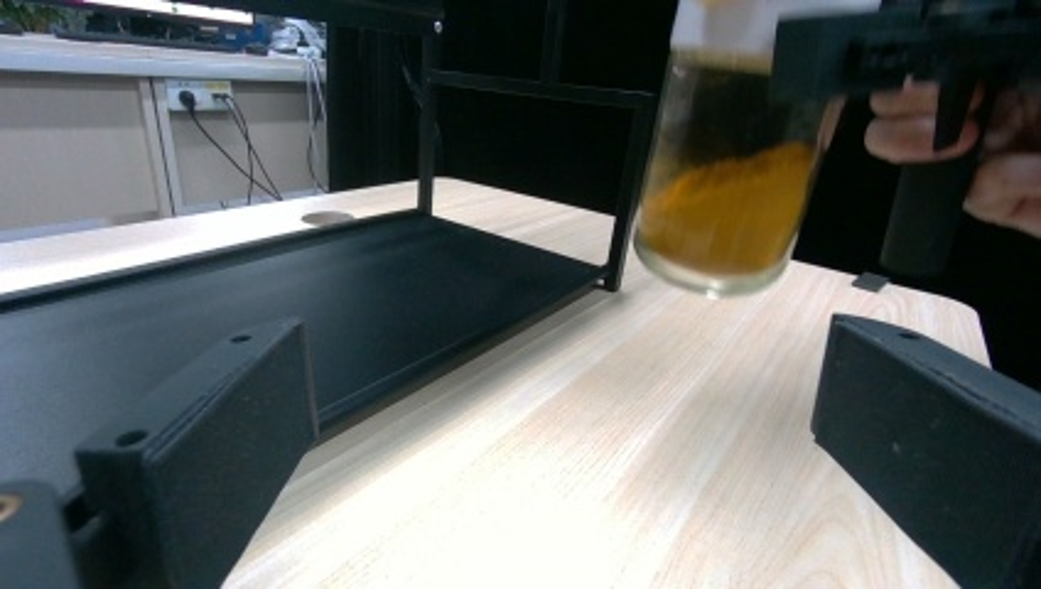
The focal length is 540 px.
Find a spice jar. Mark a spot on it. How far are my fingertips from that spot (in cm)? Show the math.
Where the fingertips would meet: pixel (565, 330), depth: about 11.4 cm
Spice jar: pixel (735, 141), depth: about 16.4 cm
Ahead = object depth - fingertip depth = 16.4 - 11.4 = 5.0 cm
Right of the fingertips: about 5.7 cm
Down from the fingertips: about -5.5 cm
Distance = sqrt(ahead^2 + right^2 + down^2) = sqrt(5.0^2 + 5.7^2 + (-5.5)^2) = 9.4 cm
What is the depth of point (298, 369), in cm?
8.4
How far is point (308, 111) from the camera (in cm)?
173.4
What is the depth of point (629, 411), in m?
0.251
